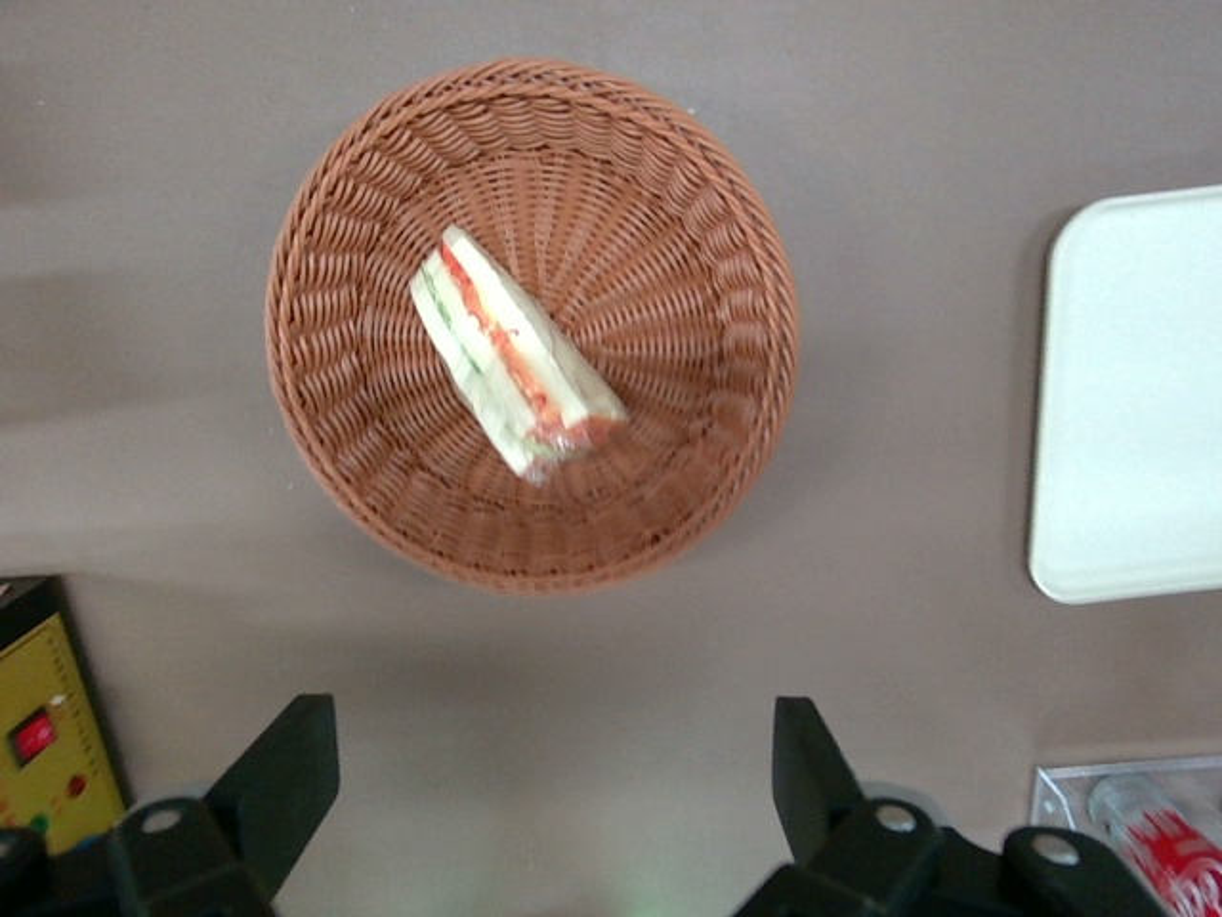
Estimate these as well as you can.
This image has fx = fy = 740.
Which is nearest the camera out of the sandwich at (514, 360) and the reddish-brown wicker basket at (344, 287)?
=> The sandwich
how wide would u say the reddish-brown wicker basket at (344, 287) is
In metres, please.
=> ~0.290 metres
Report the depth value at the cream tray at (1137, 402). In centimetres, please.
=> ~47.7 centimetres
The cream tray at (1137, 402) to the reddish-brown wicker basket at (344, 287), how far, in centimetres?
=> ~50.1 centimetres
